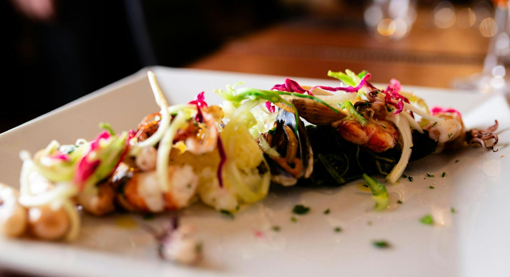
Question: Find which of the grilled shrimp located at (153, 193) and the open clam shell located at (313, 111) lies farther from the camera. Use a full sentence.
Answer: Of the pair the grilled shrimp located at (153, 193) and the open clam shell located at (313, 111), the one farther out is the open clam shell.

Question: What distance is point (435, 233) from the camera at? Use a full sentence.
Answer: The estimated depth of point (435, 233) from the camera is 250 mm.

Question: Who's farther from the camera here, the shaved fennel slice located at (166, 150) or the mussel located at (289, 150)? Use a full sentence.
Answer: In this photo, of the shaved fennel slice located at (166, 150) and the mussel located at (289, 150), the more distant one is the mussel.

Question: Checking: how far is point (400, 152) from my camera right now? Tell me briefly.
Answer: The depth of point (400, 152) is 315 mm.

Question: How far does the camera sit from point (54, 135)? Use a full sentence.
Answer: From the viewpoint of this photo, point (54, 135) is 316 mm away.

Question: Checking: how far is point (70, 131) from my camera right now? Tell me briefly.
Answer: Point (70, 131) appears at a camera distance of 328 mm.

